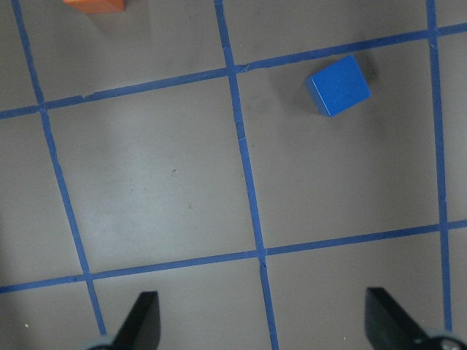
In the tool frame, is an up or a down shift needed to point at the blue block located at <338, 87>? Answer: up
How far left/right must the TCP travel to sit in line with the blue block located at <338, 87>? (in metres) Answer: right 0.097 metres
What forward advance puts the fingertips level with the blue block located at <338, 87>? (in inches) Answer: ~8.5 inches
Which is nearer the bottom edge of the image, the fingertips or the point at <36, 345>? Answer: the point at <36, 345>
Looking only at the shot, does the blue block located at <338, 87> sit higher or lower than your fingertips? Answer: higher
